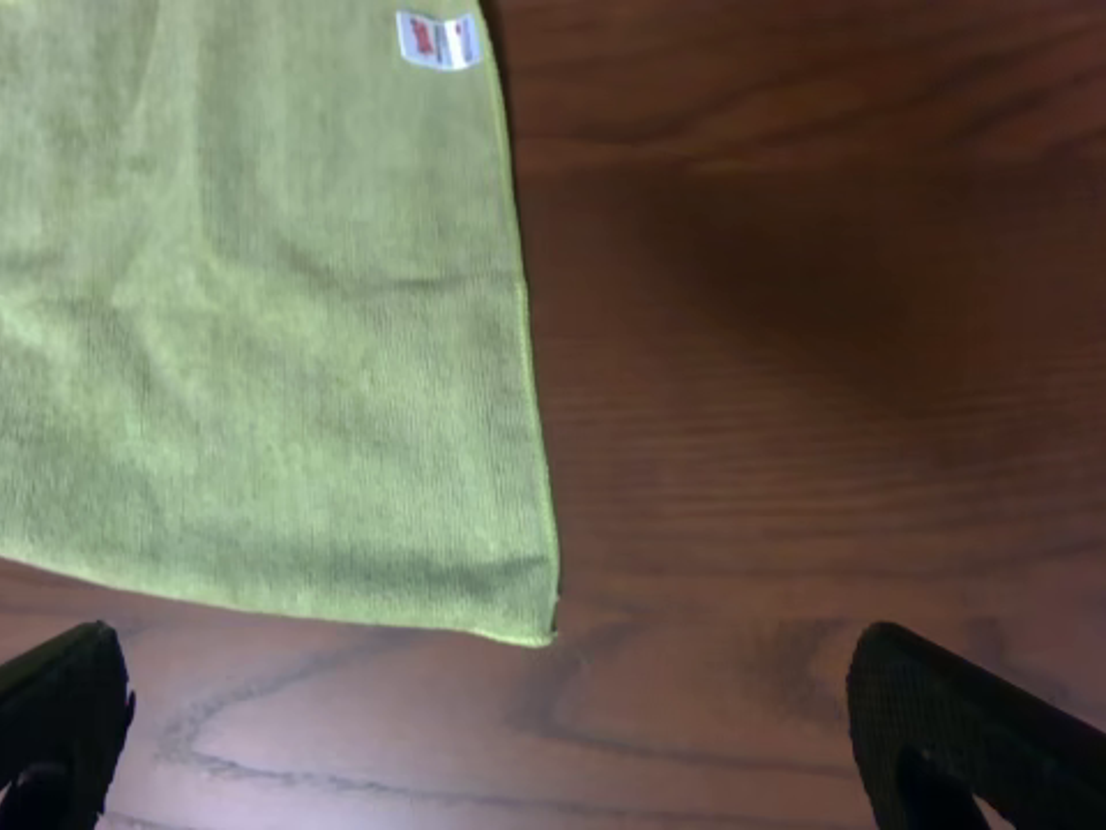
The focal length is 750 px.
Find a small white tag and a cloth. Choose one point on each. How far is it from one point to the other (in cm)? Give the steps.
Small white tag: pixel (441, 42), depth ≈ 32.0 cm
Cloth: pixel (164, 381), depth ≈ 31.0 cm
Gap in the image plane ≈ 18.5 cm
Depth gap = 32.0 - 31.0 = 1.0 cm
Straight-line distance = √(gap in the image plane² + depth gap²) = √(18.5² + 1.0²) = 18.5 cm
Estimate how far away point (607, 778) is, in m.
0.280
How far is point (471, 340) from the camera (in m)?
0.304
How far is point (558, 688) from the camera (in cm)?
28.6
